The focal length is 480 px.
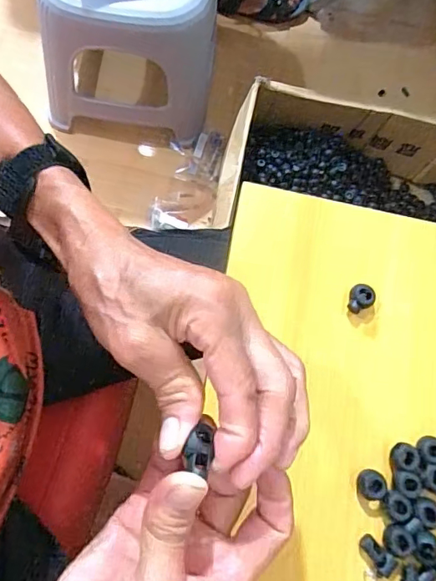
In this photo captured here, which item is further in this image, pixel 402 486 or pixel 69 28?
pixel 69 28

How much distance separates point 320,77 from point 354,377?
80.8 cm

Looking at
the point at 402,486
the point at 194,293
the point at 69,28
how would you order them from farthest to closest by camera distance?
the point at 69,28 > the point at 402,486 > the point at 194,293

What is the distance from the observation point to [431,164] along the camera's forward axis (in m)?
0.802

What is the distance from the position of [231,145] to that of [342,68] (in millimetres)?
446

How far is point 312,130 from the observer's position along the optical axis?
776 millimetres

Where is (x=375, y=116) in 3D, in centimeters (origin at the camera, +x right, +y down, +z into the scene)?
(23.9, -27.4, 72.3)

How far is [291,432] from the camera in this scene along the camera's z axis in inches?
9.35

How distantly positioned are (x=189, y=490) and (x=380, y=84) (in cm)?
96.9

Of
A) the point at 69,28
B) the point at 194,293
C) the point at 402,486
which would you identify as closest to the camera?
the point at 194,293

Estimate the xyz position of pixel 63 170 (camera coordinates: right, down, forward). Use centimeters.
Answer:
(-8.8, -7.0, 26.3)

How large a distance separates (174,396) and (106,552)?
0.082m

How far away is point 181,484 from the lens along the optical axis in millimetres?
216

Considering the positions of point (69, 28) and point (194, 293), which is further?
point (69, 28)

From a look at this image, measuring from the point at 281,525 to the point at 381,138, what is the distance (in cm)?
67.1

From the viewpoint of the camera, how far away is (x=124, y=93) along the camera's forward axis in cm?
84.2

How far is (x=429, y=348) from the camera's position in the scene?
35.3cm

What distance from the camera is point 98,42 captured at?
2.043 ft

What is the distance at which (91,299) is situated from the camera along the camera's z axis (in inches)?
9.06

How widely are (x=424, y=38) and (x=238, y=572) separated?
1.084 metres

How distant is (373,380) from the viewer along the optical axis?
348 mm

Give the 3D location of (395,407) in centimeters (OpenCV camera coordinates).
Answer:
(11.6, 7.2, 34.4)
